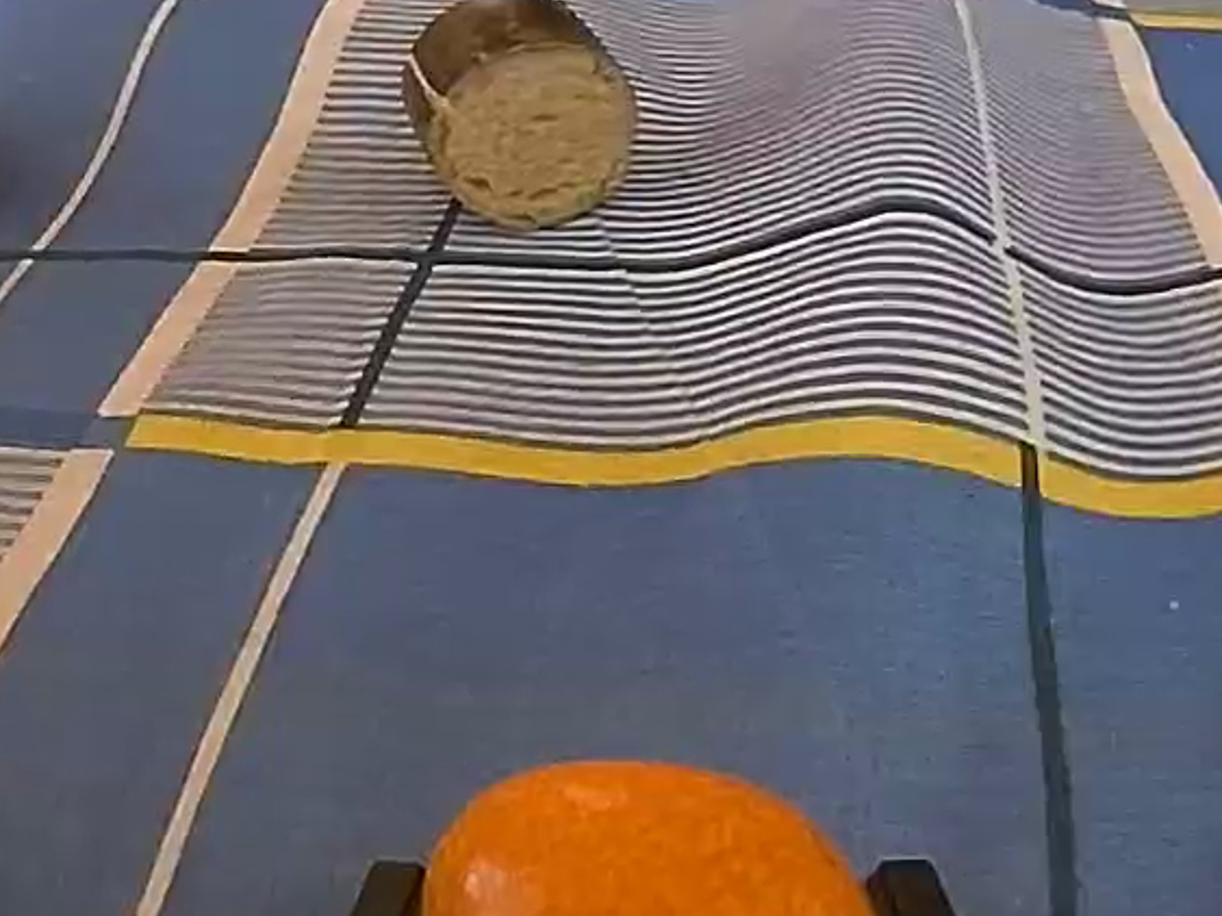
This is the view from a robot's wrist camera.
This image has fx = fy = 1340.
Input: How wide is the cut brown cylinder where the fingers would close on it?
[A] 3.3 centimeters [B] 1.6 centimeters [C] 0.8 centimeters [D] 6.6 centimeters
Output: A
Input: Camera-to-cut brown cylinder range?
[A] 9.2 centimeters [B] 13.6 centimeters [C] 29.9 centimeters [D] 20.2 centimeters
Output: D
